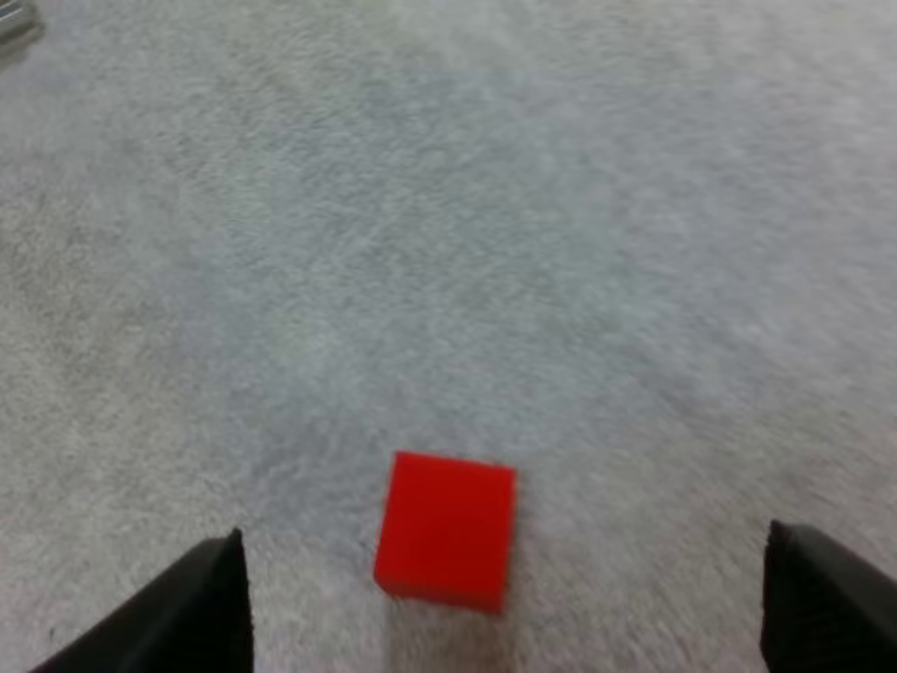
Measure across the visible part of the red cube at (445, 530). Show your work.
Physical span: about 3.9 cm
Edge pixels: (385, 520), (510, 541)
Span in the image = sqrt((510 - 385)^2 + (541 - 520)^2) = 127 px
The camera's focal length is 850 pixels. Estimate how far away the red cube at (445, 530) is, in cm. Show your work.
Depth = focal length * physical span / span in the image = 850 * 3.9 / 127 = 26.1 cm
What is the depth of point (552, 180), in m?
0.354
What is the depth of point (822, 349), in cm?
31.7
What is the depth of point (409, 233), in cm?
34.7
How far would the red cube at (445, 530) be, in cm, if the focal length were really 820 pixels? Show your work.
Depth = focal length * physical span / span in the image = 820 * 3.9 / 127 = 25.2 cm
